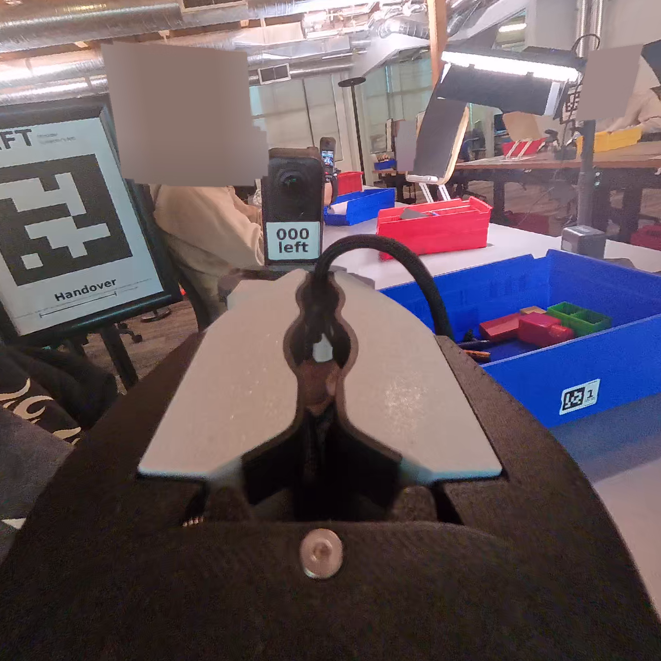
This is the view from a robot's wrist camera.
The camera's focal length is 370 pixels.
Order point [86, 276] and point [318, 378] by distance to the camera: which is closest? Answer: point [318, 378]
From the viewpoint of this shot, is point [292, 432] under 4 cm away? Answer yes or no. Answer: no
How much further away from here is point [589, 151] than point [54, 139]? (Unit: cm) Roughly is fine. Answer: approx. 35 cm
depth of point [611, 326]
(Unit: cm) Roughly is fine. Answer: approx. 47 cm
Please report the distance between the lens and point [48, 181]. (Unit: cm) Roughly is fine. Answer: approx. 48 cm
